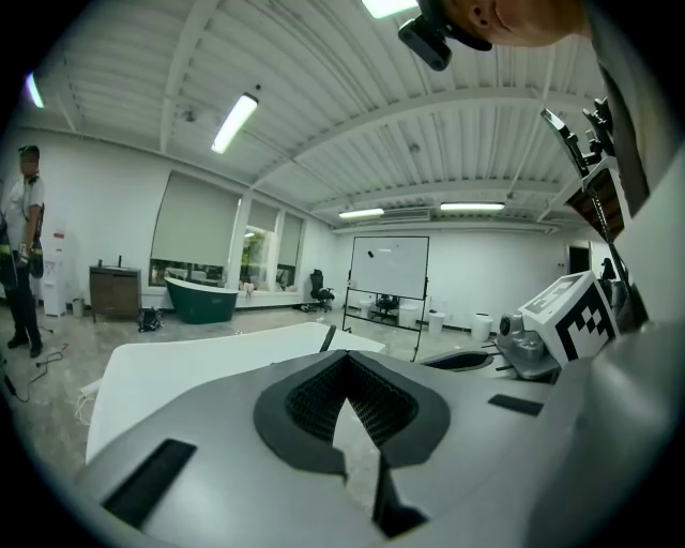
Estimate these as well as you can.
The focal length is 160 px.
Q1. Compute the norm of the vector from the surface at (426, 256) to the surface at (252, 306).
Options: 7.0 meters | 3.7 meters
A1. 3.7 meters

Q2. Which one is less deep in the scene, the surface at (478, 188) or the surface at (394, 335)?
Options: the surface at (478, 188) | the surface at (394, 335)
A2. the surface at (478, 188)

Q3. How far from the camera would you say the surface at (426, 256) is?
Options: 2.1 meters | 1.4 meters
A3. 2.1 meters

